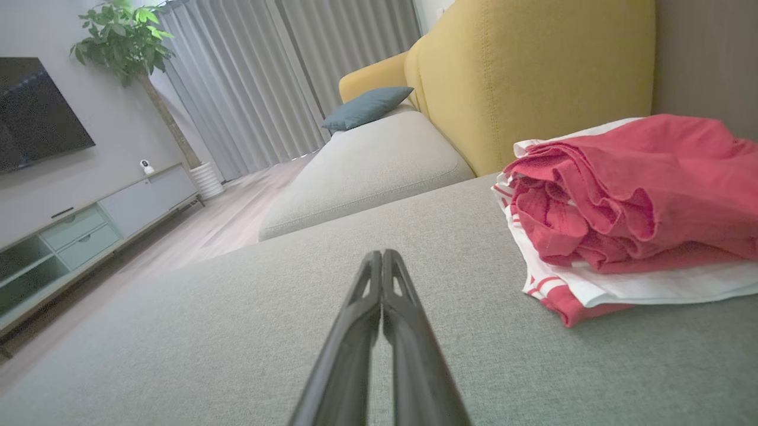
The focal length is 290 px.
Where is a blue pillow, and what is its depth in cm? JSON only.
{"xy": [364, 110], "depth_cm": 164.5}
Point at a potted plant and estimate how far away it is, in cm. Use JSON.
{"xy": [122, 46], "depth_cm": 254.3}
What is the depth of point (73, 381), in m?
0.325
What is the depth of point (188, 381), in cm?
26.1
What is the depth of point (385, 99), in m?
1.671
